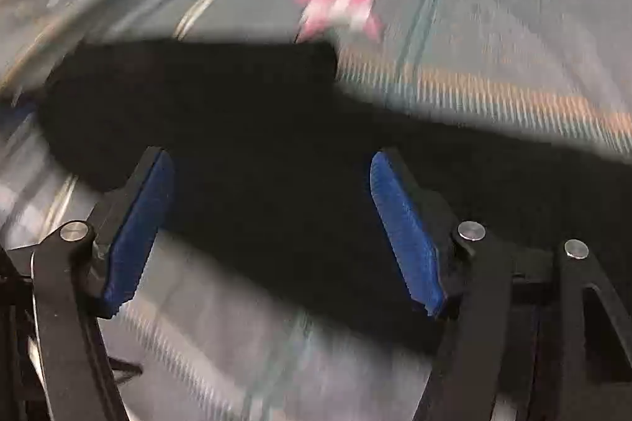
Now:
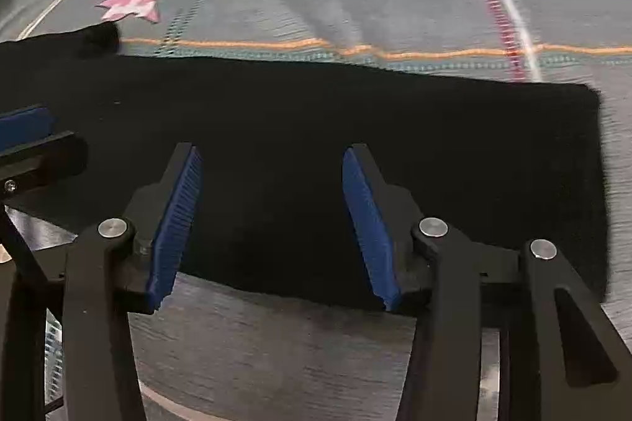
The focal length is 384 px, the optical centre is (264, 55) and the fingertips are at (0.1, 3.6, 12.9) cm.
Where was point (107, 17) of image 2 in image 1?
[308, 18]
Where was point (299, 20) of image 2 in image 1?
[557, 68]
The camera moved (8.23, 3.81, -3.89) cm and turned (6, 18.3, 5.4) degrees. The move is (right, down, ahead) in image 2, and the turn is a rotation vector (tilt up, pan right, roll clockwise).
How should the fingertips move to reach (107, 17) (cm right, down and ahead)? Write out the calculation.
Match in image 1: (308, 18)
Lens distortion: too large to triangulate
Depth by eye ≈ 33.6 cm
Right of the camera ≈ -14.7 cm
Down from the camera ≈ -3.6 cm
From the fingertips = (right, down, depth) − fingertips = (-14.7, -3.6, 33.6) − (0.1, 3.6, 12.9) = (-14.8, -7.2, 20.7) cm
Between the fingers? no
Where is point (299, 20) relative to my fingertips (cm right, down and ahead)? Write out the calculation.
Match in image 1: (557, 68)
Lens distortion: too large to triangulate
Depth by eye ≈ 24.9 cm
Right of the camera = (x − centre x) × depth / focal length = (299 − 264) × 24.9 / 384 = 2.3 cm
Down from the camera = (y − centre y) × depth / focal length = (20 − 55) × 24.9 / 384 = -2.3 cm
From the fingertips = (right, down, depth) − fingertips = (2.3, -2.3, 24.9) − (0.1, 3.6, 12.9) = (2.2, -5.9, 12.0) cm
Between the fingers? no
